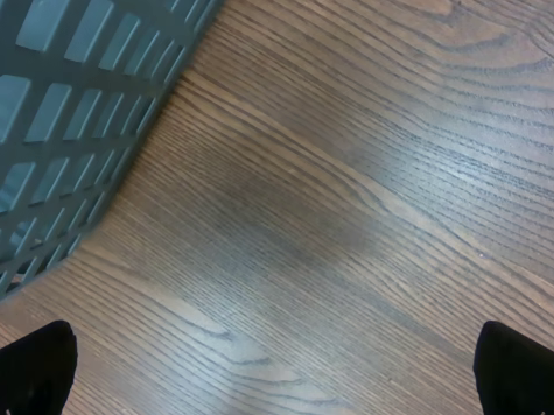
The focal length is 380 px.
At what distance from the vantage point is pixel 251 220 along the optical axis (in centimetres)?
28.9

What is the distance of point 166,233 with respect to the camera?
0.989ft

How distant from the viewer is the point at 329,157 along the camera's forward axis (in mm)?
273

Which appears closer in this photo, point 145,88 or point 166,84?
point 145,88

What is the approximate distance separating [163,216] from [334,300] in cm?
14.8

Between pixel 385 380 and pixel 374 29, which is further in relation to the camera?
pixel 385 380

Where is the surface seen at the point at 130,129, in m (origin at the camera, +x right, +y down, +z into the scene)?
(-0.101, -0.053, 0.257)

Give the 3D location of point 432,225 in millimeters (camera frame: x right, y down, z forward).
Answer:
(110, 13, 270)

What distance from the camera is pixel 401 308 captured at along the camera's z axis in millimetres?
282

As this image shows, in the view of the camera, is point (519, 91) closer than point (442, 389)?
Yes

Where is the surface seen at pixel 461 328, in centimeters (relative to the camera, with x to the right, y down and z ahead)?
(13.4, 8.8, 27.7)

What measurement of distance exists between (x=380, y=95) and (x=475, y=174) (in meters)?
0.084

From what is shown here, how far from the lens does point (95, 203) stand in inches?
11.05

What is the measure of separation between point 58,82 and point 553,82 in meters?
0.286

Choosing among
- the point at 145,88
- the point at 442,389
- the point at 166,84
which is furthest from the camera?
the point at 442,389

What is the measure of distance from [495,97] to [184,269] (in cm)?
25.6

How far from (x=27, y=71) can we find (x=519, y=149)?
0.280m

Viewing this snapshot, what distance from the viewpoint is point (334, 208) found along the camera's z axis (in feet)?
0.912

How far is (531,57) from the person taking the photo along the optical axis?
0.244 metres

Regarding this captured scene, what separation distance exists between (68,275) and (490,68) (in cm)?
36.1

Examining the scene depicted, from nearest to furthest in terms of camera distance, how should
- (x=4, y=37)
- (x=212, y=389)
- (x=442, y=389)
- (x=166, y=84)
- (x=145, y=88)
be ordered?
(x=4, y=37) < (x=145, y=88) < (x=166, y=84) < (x=442, y=389) < (x=212, y=389)

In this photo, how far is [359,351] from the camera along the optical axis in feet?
0.961

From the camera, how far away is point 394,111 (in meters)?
0.262
